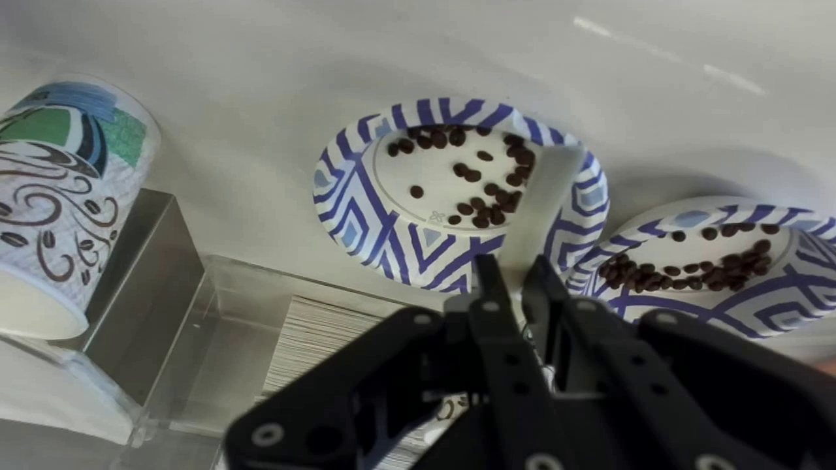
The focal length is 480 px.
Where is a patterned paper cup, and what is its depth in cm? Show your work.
Position in the image: (80, 134)
Edges: (80, 76), (80, 333)
Span in the image = 333 - 76 = 257 px
True span ≈ 13.2 cm
Distance from the camera = focal length × true span / span in the image = 480 × 13.2 / 257 = 24.7 cm
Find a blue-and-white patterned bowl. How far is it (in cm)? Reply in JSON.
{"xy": [419, 253], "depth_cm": 30.7}
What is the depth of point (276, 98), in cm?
24.7
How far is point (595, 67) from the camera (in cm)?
21.0
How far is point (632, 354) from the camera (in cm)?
9.9
